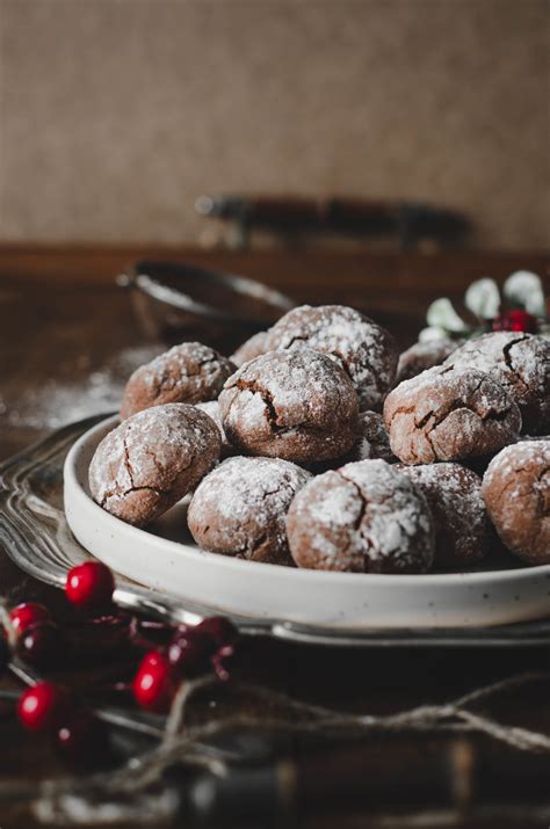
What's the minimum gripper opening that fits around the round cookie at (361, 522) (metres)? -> 0.041 metres
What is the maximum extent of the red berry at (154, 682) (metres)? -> 0.015 metres
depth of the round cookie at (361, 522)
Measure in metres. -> 0.370 metres
